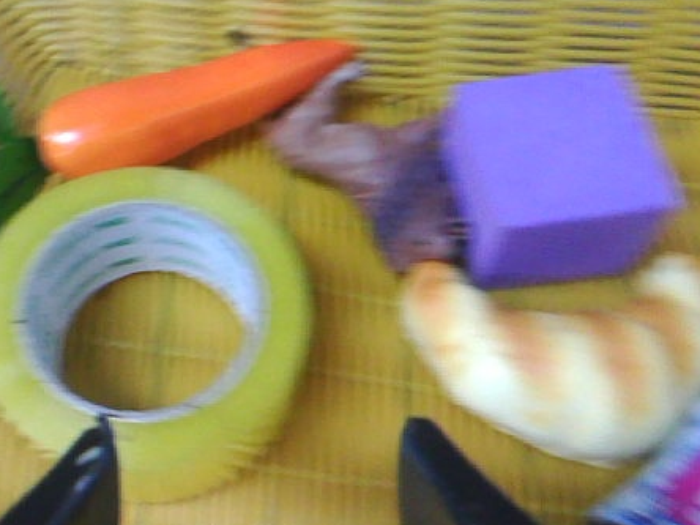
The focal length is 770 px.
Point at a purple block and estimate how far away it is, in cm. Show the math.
Location: (554, 169)
Edge pixels: (546, 72), (577, 278)
Size in pixels = sqrt((577 - 546)**2 + (278 - 72)**2) = 208 px
True size ~ 7.8 cm
Depth = focal length * true size / size in pixels = 770 * 7.8 / 208 = 28.9 cm
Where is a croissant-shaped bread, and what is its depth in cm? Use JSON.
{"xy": [569, 355], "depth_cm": 25.9}
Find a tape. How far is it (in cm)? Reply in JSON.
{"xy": [142, 325], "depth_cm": 31.0}
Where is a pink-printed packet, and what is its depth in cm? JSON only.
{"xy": [686, 514], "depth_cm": 22.5}
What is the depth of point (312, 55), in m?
0.333
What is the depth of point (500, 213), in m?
0.267
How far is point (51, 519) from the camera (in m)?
0.091
